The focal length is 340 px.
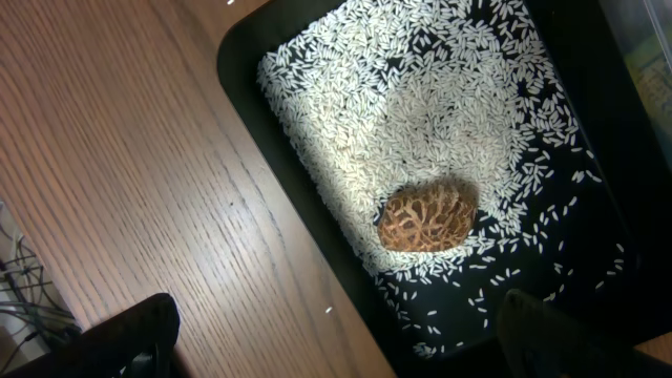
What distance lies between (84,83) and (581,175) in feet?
1.130

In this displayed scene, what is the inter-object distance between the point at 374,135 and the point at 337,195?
48 mm

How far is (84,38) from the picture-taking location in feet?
0.759

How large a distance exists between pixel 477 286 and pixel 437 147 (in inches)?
4.08

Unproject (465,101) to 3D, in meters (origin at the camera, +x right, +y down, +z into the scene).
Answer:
(0.081, -0.057, 0.218)

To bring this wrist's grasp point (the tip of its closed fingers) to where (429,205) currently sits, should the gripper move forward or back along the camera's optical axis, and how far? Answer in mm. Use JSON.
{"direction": "forward", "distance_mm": 118}

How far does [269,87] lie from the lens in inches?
8.90

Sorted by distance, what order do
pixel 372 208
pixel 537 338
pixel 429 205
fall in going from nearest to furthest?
pixel 537 338 → pixel 429 205 → pixel 372 208

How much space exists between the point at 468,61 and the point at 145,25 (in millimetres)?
214

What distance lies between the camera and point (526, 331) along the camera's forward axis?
82mm

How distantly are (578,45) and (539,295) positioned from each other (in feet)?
0.543

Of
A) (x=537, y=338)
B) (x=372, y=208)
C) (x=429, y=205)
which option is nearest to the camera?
(x=537, y=338)

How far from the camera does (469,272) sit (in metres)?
0.240

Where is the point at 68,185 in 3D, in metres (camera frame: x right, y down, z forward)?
(-0.203, -0.004, 0.253)

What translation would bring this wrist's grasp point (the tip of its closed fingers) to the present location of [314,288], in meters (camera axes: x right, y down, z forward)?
(-0.017, 0.039, 0.158)

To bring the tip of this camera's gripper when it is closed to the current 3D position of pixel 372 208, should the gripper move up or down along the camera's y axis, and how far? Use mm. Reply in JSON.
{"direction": "up", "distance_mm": 21}

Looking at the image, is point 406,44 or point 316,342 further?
point 316,342

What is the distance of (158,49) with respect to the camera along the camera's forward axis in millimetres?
229

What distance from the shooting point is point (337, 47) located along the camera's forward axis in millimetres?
218

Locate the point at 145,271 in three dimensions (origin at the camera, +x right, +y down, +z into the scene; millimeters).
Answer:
(-149, 63, 262)

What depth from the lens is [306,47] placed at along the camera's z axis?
0.719ft

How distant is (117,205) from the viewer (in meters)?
0.253

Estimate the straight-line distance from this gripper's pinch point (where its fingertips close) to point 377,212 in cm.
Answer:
14.5

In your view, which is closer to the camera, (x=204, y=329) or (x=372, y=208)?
(x=372, y=208)

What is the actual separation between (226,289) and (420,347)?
15.3 centimetres

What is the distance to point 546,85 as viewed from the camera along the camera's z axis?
212 millimetres

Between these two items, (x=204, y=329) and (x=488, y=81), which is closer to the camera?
(x=488, y=81)
